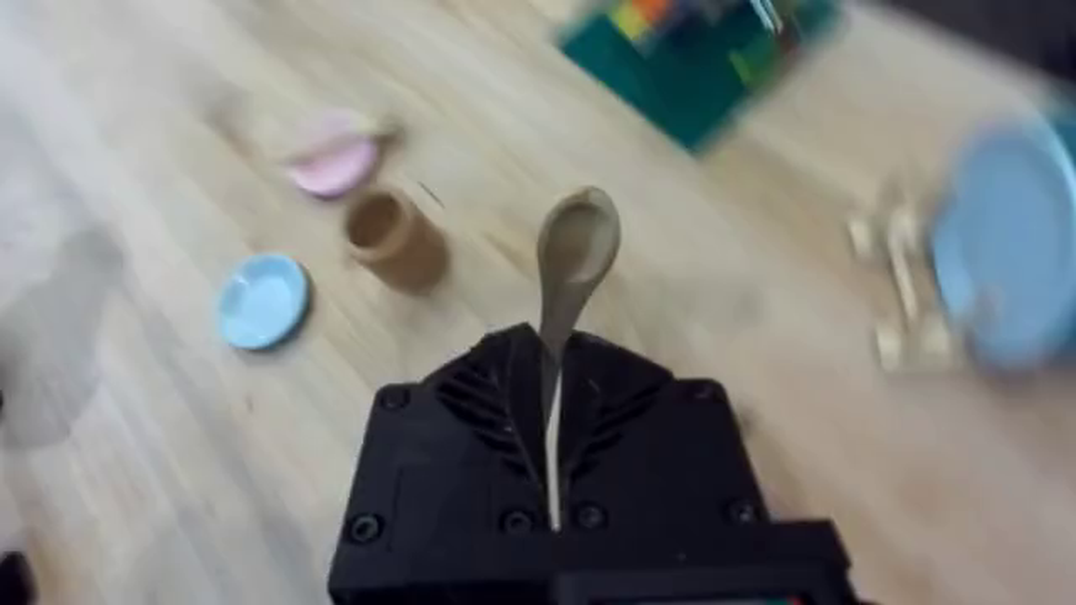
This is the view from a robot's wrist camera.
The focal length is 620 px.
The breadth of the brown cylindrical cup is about 0.05 m.
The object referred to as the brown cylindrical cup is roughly 0.08 m long.
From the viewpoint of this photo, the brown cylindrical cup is 0.42 m away.
